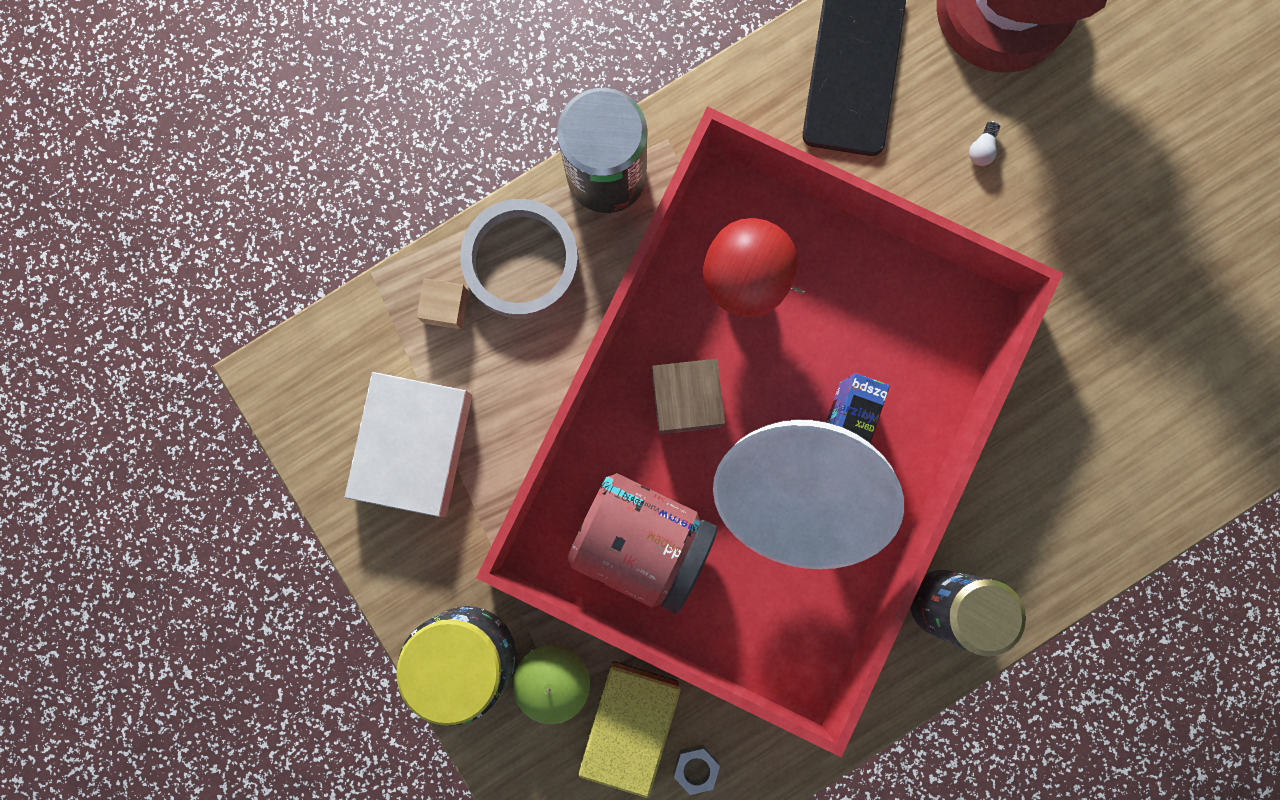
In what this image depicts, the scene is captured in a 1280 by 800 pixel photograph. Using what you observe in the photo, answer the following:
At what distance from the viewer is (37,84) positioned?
1.95 meters

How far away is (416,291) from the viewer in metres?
0.99

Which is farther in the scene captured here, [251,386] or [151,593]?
[151,593]

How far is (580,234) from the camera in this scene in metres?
0.99

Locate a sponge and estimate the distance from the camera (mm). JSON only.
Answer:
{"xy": [630, 729], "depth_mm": 924}

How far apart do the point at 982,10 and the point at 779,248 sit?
283 millimetres

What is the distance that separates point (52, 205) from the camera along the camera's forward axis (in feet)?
6.33

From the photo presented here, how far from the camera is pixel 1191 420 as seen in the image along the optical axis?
0.98 metres

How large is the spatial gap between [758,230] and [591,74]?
1147mm

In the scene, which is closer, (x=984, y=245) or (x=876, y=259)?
(x=984, y=245)

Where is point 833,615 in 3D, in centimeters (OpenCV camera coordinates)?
(15.5, 17.3, 96.5)

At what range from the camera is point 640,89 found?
194.4cm

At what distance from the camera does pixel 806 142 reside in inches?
39.25

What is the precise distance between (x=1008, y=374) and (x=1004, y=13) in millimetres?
274

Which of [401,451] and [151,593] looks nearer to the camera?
[401,451]

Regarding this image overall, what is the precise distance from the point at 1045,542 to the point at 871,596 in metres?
0.15

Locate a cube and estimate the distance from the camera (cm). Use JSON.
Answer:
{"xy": [442, 303], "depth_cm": 95.8}

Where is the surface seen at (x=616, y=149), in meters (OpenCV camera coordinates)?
(-0.017, -0.182, 0.877)

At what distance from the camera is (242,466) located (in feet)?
6.20
